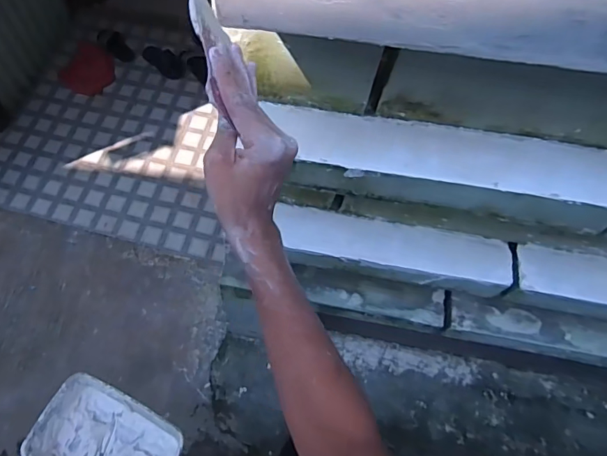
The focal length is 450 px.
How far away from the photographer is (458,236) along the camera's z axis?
920 millimetres

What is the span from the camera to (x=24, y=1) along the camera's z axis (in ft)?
5.973

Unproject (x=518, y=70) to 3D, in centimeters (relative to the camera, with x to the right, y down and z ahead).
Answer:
(25.0, -18.9, 58.4)

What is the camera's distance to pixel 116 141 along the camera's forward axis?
193.9 centimetres

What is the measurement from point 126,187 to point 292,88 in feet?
4.691

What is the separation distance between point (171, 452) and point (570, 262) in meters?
0.790

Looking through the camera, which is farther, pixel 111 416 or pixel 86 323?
pixel 86 323

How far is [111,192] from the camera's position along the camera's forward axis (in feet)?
5.941

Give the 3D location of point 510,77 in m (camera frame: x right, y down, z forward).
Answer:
(0.243, -0.183, 0.590)

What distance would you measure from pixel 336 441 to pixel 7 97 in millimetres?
2153

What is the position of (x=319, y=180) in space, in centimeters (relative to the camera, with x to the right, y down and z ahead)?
(1.7, -6.8, 65.0)

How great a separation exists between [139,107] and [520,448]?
6.539 ft

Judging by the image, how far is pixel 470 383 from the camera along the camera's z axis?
159.9cm

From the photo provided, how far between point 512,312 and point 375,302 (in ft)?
1.036

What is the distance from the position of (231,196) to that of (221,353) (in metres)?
1.279

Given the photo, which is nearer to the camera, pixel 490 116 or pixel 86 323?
pixel 490 116

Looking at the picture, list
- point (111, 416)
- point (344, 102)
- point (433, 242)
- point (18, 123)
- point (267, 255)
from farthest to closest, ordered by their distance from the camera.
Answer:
point (18, 123), point (433, 242), point (344, 102), point (111, 416), point (267, 255)

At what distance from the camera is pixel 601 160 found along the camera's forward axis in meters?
0.670

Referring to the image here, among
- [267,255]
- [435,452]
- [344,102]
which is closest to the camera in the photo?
[267,255]

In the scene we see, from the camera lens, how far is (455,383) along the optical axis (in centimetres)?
159.4

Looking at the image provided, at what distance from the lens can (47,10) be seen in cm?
195.7

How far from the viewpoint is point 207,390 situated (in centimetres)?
147.9

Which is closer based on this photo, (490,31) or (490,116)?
(490,31)
